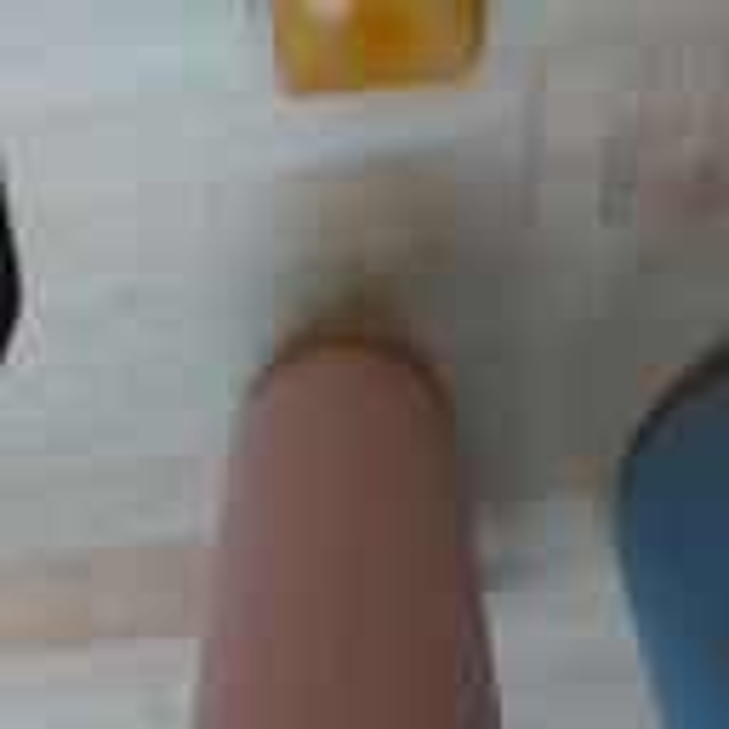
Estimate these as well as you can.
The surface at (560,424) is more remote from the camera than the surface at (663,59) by 1.7 inches.
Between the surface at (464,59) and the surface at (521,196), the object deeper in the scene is the surface at (521,196).
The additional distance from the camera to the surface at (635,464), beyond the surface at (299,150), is 1.6 inches.
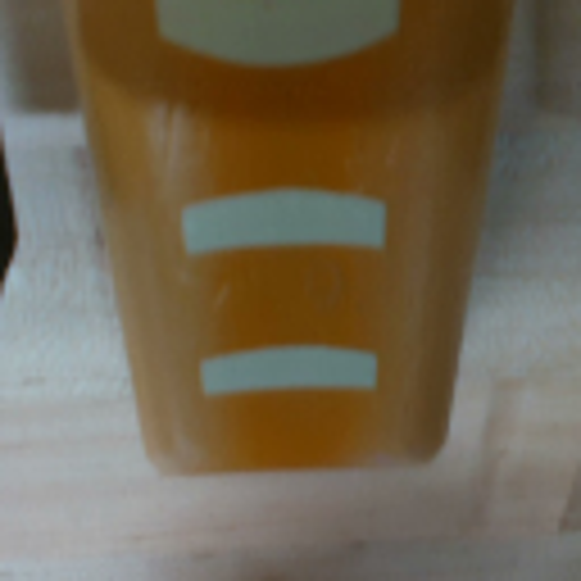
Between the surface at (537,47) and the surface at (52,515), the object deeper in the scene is the surface at (52,515).
